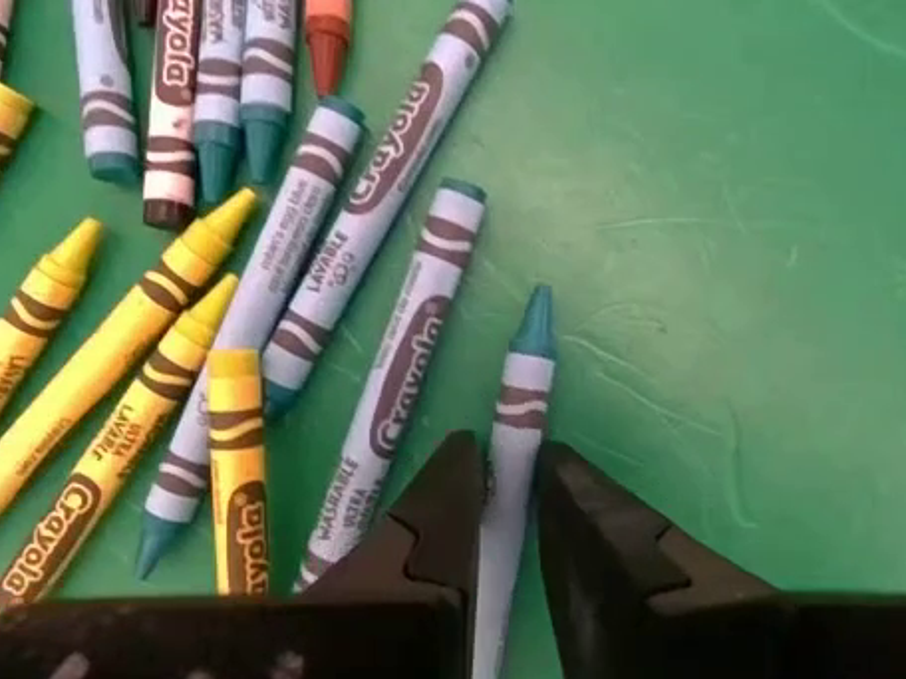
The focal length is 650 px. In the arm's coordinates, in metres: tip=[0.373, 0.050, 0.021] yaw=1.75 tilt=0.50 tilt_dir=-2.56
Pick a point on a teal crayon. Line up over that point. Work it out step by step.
Teal crayon: at (517, 429)
Going straight down, the gripper lands at: (510, 469)
Gap right in the picture ≈ 0.002 m
Gap up in the picture ≈ 0.007 m
Picture right, in the arm's axes = (cos(yaw), sin(yaw)) = (cos(1.75), sin(1.75)) = (-0.178, 0.984)
Picture up, in the arm's axes = (-sin(yaw), cos(yaw)) = (-0.984, -0.178)
Move = gap right × picture right + gap up × picture up = 0.002 × (-0.178, 0.984) + 0.007 × (-0.984, -0.178) = (-0.007, 0.001) m
New position = tip + move = (0.373, 0.050) + (-0.007, 0.001) = (0.366, 0.051) m
Distance to move = √((-0.007)² + 0.001²) = 0.007 m
Lined up already (within 0.02 m)? 0.007 < 0.02, so yes
